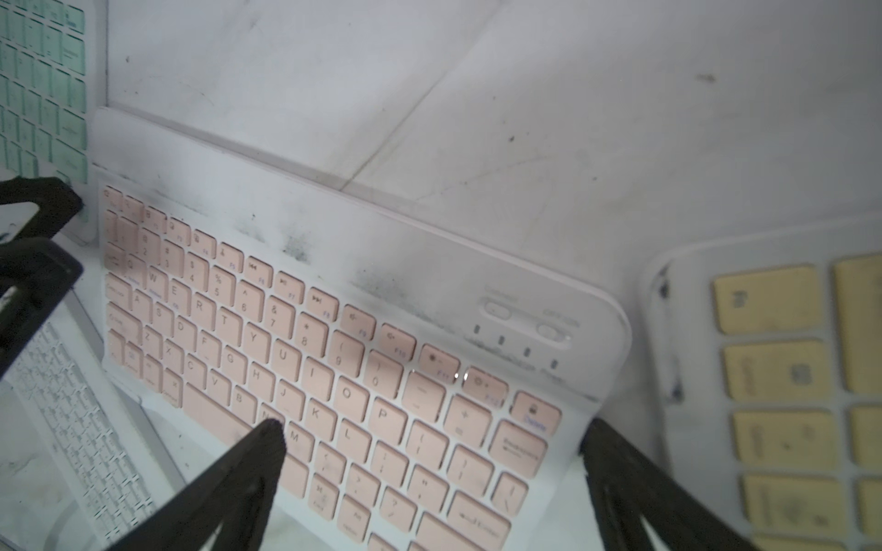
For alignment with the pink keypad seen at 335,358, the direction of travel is left.
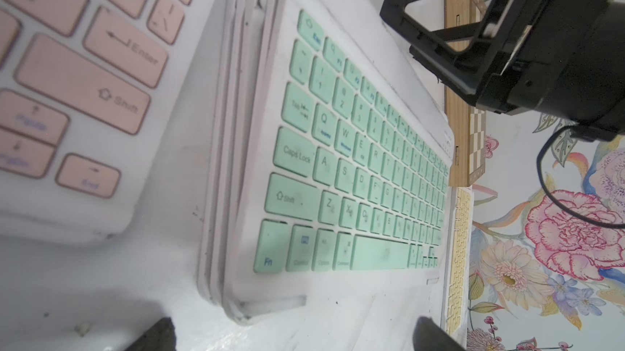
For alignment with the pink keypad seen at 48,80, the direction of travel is left.
